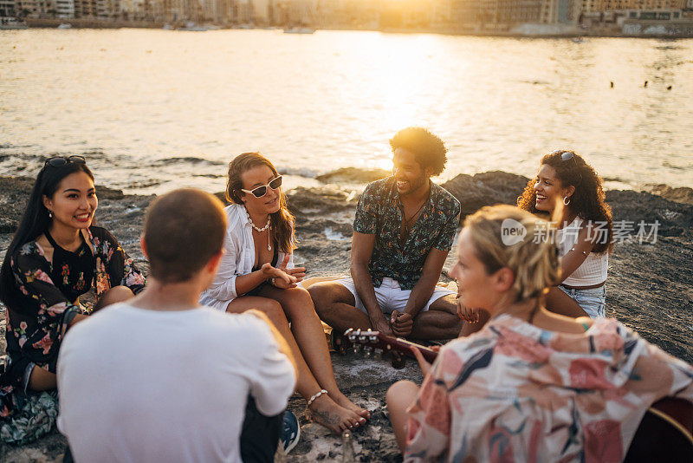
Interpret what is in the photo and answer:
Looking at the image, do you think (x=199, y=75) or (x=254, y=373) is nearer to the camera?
(x=254, y=373)

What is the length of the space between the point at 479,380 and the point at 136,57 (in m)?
50.8

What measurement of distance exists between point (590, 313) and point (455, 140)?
13.9 meters

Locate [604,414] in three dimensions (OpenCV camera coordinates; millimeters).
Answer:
(805, 570, 1640)

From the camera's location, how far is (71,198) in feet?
9.25

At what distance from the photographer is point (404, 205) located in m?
3.78

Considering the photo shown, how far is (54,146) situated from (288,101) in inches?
506

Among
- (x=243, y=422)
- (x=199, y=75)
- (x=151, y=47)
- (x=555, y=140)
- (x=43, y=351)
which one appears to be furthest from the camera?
(x=151, y=47)

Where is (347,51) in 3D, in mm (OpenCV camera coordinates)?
(182, -25175, 73500)

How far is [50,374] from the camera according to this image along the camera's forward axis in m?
2.72

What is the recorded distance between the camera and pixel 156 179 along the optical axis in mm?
11008

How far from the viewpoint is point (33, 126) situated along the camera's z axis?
16453mm

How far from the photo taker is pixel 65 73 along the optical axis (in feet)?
103

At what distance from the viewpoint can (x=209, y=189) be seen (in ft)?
33.5

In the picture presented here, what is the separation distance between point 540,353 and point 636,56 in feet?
203

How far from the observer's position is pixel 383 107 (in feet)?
78.5

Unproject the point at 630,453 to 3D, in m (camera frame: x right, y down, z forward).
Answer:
(0.94, 0.73, 1.73)

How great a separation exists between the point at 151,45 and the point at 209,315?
236 ft

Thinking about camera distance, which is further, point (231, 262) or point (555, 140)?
point (555, 140)

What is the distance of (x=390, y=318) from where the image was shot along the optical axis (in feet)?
12.4

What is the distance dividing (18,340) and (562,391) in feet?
8.48

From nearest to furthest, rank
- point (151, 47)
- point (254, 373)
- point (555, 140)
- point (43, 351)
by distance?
point (254, 373), point (43, 351), point (555, 140), point (151, 47)
